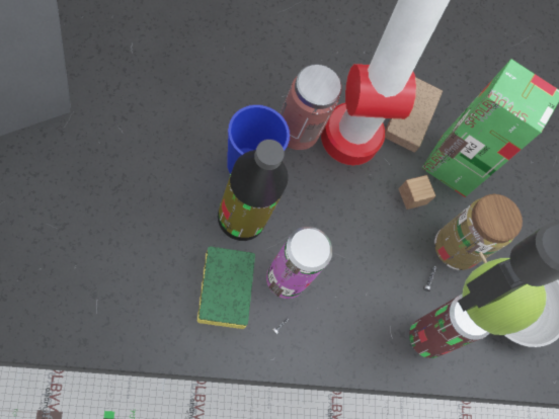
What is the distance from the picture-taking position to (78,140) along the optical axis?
950mm

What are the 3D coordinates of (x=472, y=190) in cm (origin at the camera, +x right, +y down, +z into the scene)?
(26.6, -2.6, 101.3)

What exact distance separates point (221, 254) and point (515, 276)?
18.68 inches

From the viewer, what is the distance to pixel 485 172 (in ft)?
3.166

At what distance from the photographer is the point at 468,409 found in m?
1.636

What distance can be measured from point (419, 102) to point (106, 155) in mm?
450

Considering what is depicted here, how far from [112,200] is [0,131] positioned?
0.170 metres

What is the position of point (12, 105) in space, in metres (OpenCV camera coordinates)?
(-0.329, -0.128, 0.881)

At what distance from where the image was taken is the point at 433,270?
3.208 ft

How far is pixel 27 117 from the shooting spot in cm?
92.4

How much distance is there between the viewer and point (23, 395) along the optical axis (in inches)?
57.45

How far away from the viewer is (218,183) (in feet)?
3.176

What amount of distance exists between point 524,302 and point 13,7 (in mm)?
554

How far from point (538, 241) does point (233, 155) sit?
50.3 centimetres

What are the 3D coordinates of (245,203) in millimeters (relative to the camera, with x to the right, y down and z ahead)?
(-39, -6, 832)

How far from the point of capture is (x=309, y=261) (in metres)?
0.811

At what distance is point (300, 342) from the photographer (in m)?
0.913
